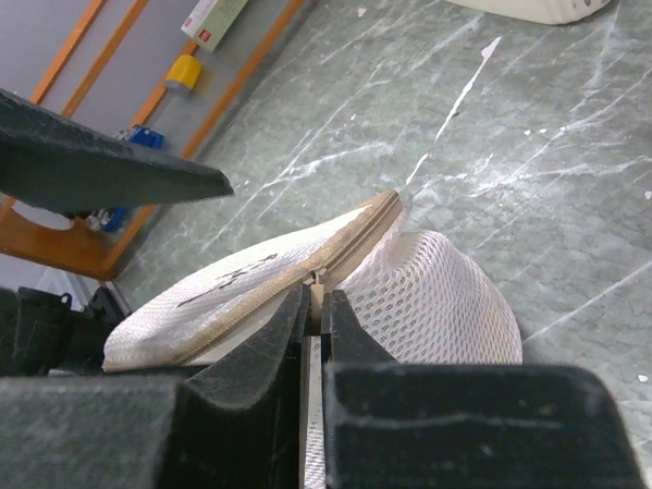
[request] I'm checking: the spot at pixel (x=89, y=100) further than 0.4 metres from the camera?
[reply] Yes
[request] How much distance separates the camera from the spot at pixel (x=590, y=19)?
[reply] 33.7 centimetres
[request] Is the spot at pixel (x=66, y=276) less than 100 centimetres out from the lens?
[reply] Yes
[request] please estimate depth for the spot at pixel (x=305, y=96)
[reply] 51.6 centimetres
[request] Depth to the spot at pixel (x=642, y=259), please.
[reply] 26.8 centimetres
